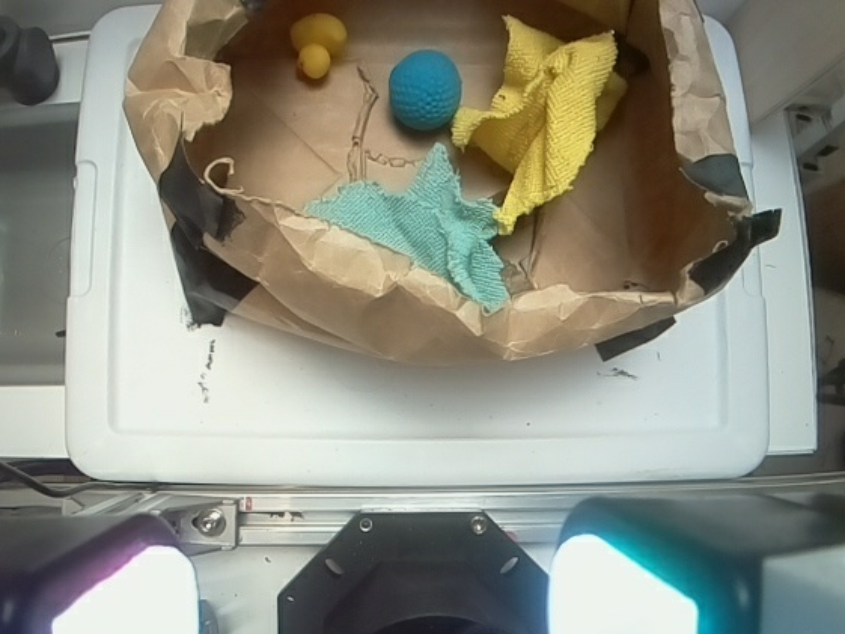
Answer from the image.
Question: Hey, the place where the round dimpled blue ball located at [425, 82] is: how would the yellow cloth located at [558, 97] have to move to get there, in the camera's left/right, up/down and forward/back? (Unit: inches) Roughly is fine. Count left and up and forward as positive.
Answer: 2, 1, 1

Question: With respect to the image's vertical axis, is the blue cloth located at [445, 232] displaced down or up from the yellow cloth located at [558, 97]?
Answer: down

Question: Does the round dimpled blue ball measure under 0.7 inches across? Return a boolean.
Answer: False

